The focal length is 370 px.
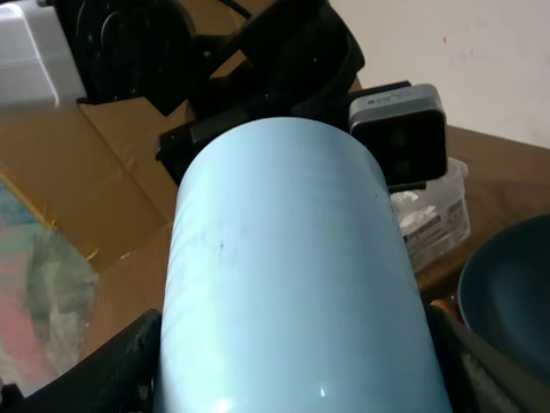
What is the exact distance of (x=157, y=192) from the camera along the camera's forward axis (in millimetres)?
894

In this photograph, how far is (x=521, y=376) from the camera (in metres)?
0.062

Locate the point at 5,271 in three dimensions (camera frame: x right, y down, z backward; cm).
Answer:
(-63.4, 15.2, -88.7)

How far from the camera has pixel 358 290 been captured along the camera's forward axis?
0.075 meters

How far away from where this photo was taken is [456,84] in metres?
0.615

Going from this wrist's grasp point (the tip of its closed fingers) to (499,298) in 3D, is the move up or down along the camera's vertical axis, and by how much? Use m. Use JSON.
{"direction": "down", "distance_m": 0.056}

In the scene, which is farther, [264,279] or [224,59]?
[224,59]

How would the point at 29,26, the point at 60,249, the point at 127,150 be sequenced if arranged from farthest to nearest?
1. the point at 60,249
2. the point at 127,150
3. the point at 29,26

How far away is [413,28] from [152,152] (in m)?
0.594

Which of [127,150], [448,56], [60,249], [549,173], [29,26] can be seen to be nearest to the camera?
[29,26]

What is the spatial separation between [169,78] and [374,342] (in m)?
0.184

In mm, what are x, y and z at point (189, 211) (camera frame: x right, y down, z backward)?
(-23, 1, -100)

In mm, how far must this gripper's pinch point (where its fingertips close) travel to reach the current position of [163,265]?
742

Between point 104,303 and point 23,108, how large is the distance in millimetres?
660

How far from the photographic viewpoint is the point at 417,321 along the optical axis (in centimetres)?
7.9

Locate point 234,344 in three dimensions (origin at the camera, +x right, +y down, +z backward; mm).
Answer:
(-7, 26, -69)

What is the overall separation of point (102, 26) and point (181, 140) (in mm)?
82

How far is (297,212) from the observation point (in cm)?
8.5

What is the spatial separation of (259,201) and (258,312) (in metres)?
0.028

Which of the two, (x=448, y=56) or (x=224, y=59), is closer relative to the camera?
(x=224, y=59)

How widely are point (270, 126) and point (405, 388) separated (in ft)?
0.235

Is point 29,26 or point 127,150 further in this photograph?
point 127,150

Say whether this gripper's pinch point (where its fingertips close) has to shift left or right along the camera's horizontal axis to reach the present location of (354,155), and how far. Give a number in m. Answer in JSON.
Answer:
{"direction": "right", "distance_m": 0.020}

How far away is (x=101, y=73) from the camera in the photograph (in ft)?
0.662

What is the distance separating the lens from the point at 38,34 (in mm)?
193

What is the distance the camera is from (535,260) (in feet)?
1.181

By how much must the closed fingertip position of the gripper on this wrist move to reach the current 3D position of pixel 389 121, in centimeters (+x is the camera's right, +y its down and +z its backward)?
(4.8, -7.2, -6.7)
